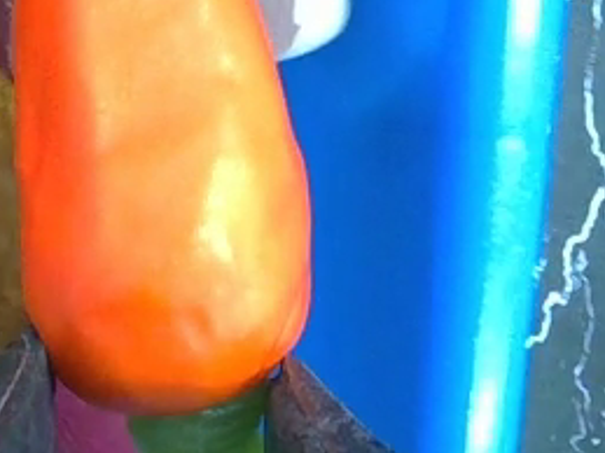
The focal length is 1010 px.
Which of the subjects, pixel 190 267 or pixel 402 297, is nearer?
pixel 190 267

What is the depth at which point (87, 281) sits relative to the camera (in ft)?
0.41

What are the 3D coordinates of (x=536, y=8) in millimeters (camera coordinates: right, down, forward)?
(34, -33, 157)

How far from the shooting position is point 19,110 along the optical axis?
0.432 ft

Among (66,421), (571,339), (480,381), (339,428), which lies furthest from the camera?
(571,339)

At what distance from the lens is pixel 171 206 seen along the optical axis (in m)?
0.13

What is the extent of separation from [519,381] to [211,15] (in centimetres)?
8.0

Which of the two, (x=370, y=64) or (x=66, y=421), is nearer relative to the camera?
(x=370, y=64)

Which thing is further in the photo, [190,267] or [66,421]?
[66,421]

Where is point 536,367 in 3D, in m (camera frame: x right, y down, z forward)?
(0.070, 0.044, 0.322)

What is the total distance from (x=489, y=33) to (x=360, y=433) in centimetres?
7.4

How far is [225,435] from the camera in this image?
5.42 inches

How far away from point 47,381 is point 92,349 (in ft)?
0.05

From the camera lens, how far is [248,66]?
132 millimetres

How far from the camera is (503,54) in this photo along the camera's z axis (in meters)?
0.16

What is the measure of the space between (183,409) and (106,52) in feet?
0.16

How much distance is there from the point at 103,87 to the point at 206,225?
0.072 ft

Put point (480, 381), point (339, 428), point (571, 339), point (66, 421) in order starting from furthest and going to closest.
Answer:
1. point (571, 339)
2. point (66, 421)
3. point (480, 381)
4. point (339, 428)

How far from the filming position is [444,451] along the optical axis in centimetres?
16.5

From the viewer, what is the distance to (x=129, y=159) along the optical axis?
0.413ft

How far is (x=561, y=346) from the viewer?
32.4cm

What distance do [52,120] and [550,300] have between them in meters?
0.22

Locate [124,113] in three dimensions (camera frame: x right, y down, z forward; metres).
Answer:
(-0.023, -0.014, 0.126)
